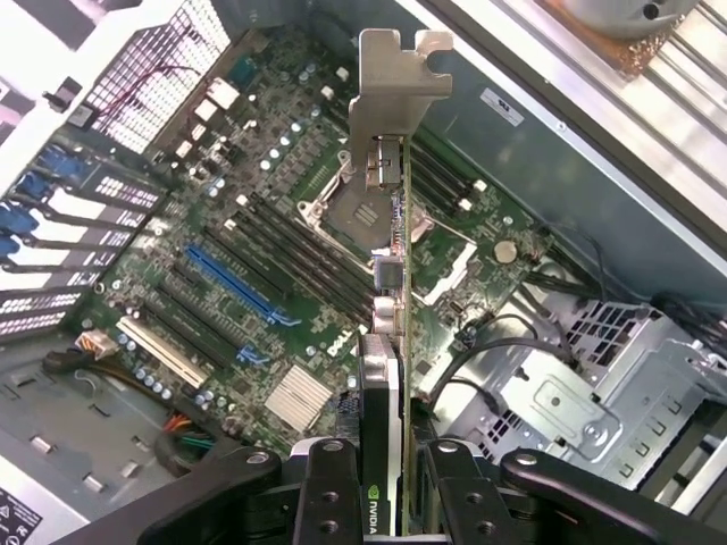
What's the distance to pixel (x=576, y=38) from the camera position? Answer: I'd estimate 41.4 cm.
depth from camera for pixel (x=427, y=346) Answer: It's roughly 39.0 cm from the lens.
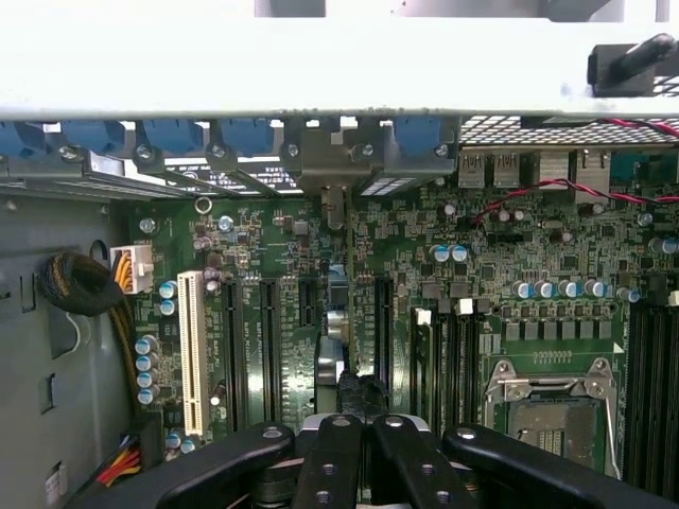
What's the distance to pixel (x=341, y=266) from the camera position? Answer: I'd estimate 21.6 cm.
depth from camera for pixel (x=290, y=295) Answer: It's roughly 22.7 cm from the lens.
